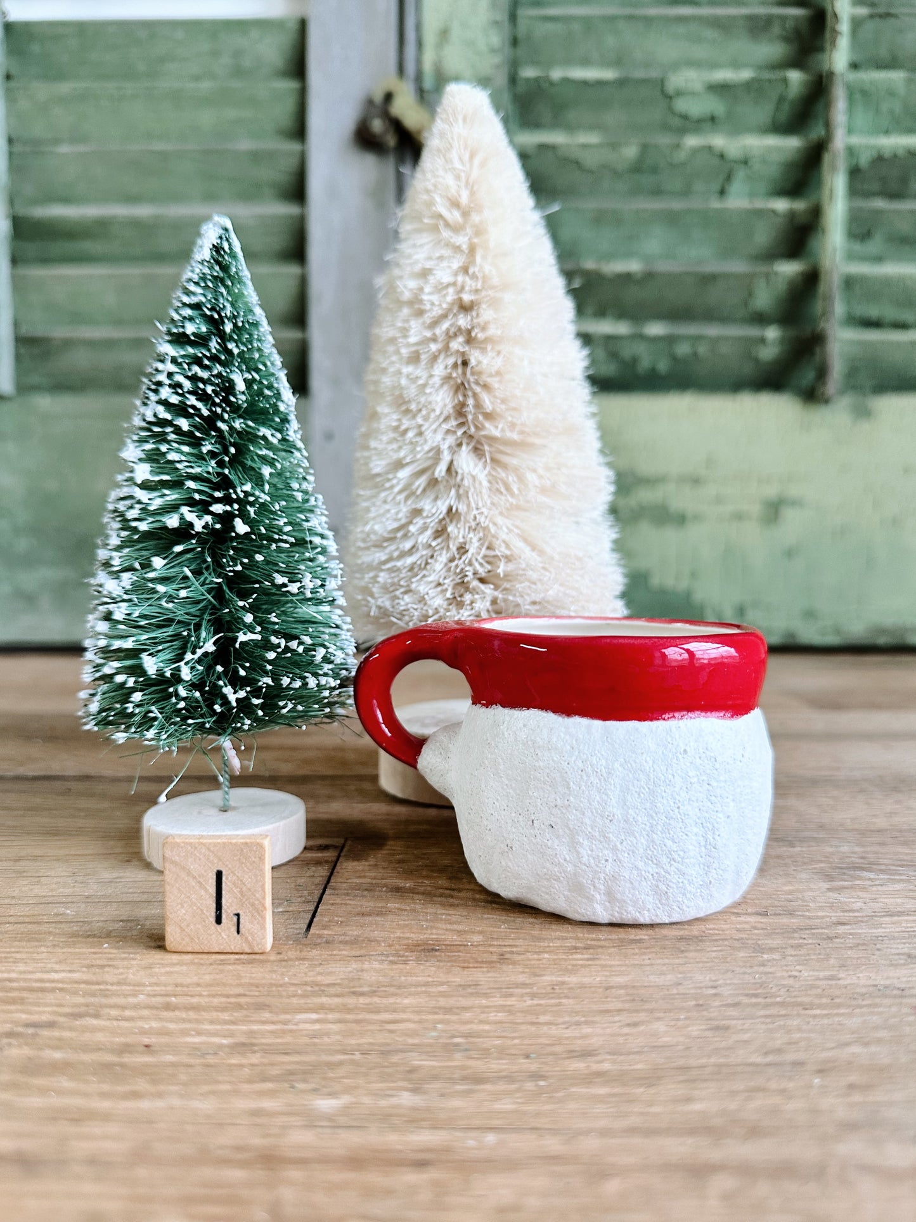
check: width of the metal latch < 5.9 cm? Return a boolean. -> true
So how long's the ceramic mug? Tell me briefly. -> At its longest, the ceramic mug measures roughly 7.3 cm.
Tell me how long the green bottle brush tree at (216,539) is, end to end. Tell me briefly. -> The real-world length of the green bottle brush tree at (216,539) comes to approximately 11.3 cm.
